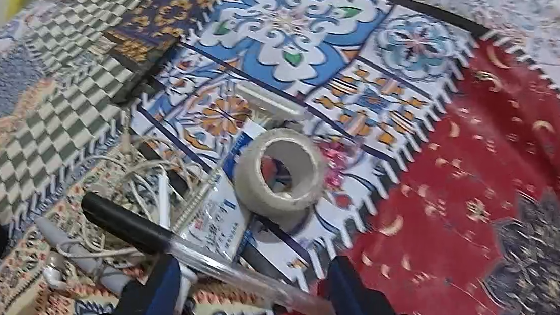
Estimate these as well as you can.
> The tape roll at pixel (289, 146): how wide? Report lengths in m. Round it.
0.04 m
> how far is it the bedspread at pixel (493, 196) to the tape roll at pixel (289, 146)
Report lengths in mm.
120 mm
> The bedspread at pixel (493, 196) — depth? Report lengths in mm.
134 mm
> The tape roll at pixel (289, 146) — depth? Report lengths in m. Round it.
0.14 m
